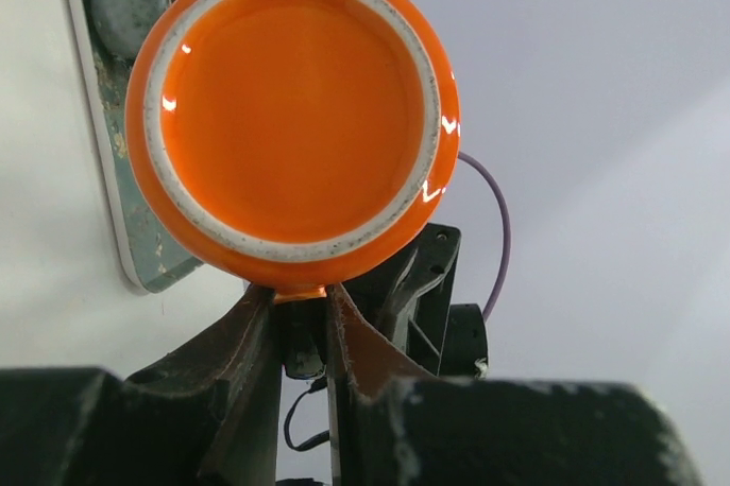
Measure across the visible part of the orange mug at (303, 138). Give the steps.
Real size ≈ 7.9 cm
Edges: (126, 138), (458, 138)
Apparent size = 458 - 126 = 332 px
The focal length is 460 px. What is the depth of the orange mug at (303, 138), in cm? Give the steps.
Distance from the camera = focal length × real size / apparent size = 460 × 7.9 / 332 = 10.9 cm
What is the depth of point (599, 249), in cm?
79.4
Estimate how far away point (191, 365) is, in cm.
7.9
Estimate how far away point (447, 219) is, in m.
0.813
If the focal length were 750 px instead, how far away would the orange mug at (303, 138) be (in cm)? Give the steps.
Distance from the camera = focal length × real size / apparent size = 750 × 7.9 / 332 = 17.8 cm
